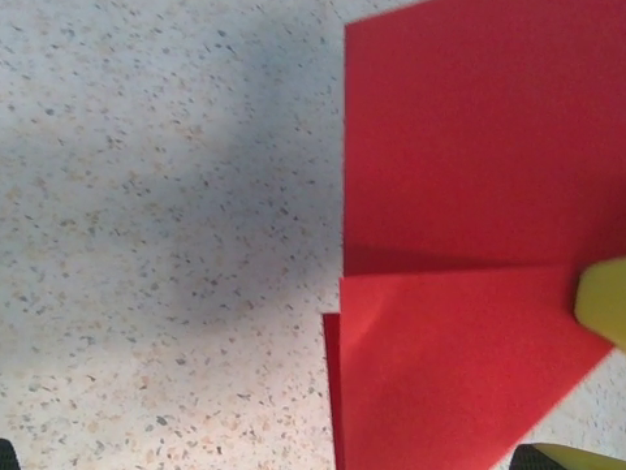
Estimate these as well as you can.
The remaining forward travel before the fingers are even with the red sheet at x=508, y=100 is 0.099 meters.
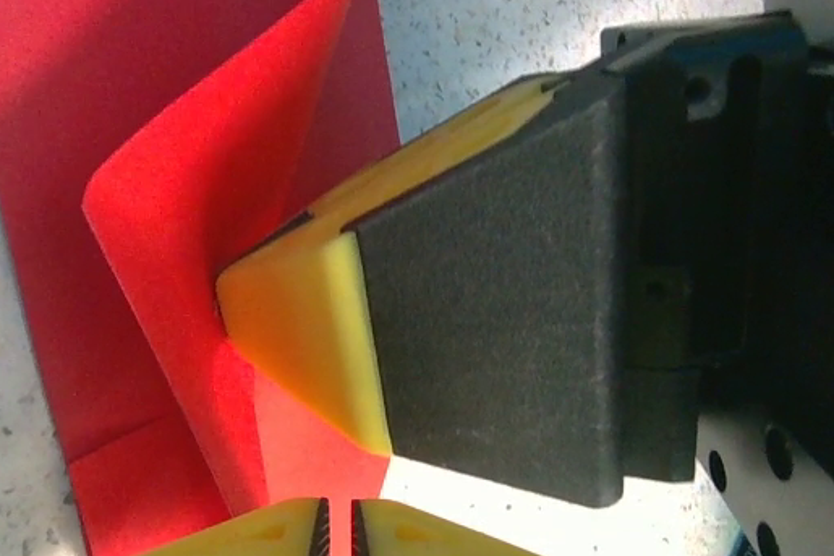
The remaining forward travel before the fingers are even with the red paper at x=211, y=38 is 0.064 meters.
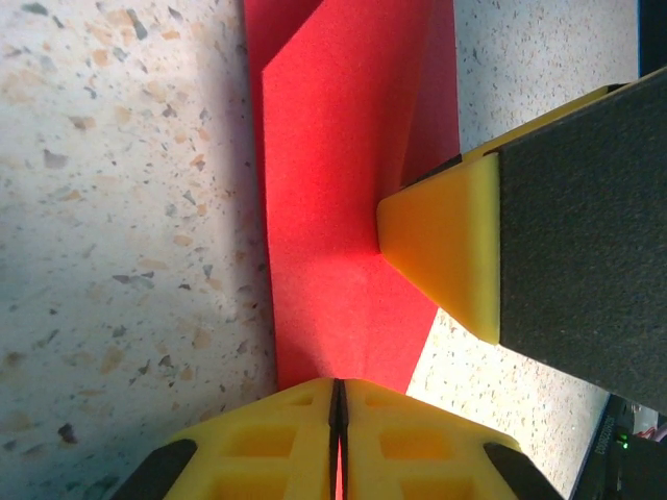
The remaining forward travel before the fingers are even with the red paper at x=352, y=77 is 0.046 meters.
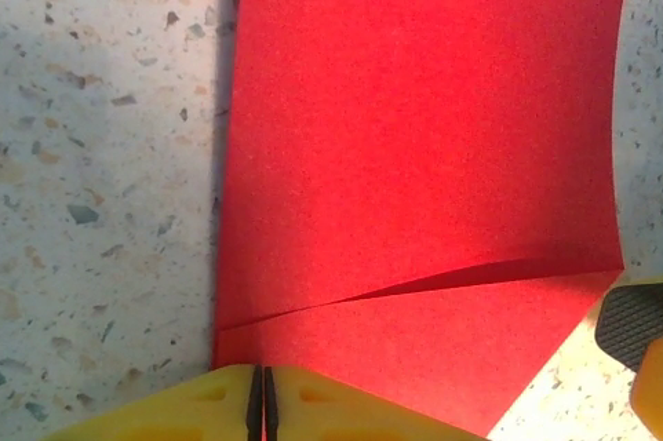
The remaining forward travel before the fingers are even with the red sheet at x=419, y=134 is 0.029 meters.
